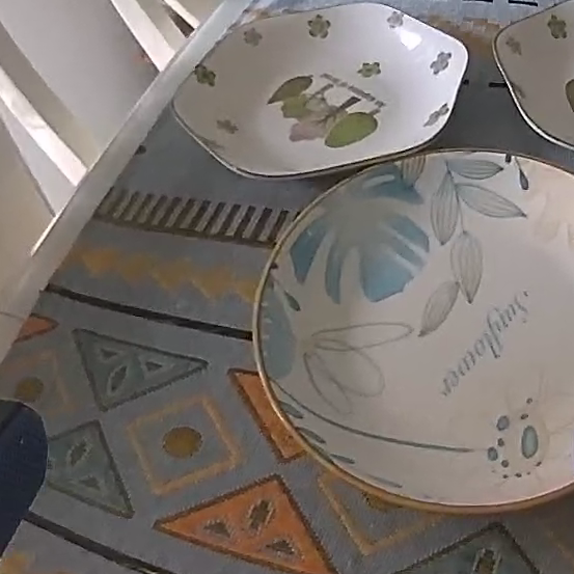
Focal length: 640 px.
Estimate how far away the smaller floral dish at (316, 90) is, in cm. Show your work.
Physical size ≈ 19.0 cm
Edges: (175, 113), (464, 69)
Apparent size = √((464 - 175)² + (113 - 69)²) = 292 px
Distance from the camera = focal length · physical size / apparent size = 640 · 19.0 / 292 = 41.6 cm
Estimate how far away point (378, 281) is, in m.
0.321
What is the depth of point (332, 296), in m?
0.318
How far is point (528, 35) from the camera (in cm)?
41.4
